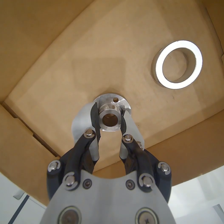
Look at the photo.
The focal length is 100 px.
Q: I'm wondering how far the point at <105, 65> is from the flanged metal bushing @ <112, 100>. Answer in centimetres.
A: 4.4 centimetres
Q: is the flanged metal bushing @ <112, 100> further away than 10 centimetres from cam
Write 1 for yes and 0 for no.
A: 1
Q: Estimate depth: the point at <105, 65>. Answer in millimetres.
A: 126 millimetres
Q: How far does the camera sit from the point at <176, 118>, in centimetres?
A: 14.5 centimetres
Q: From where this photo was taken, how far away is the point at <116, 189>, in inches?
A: 2.2 inches
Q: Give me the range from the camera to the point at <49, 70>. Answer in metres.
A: 0.131 metres
